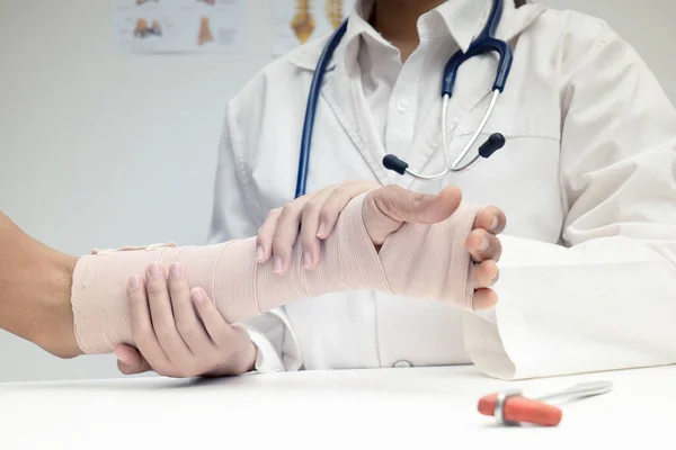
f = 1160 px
<question>is the camera less than 40 centimetres away from the bandage wrap seen at (267,289)</question>
<answer>No</answer>
<question>What's the distance to point (560,25) from the camera position?</question>
<answer>110.9 centimetres</answer>
<question>distance from camera to point (505,12)?</question>
<answer>113.4 centimetres</answer>
<question>Between point (352,261) and point (292,336), which is at greater depth?</question>
<answer>Point (292,336)</answer>
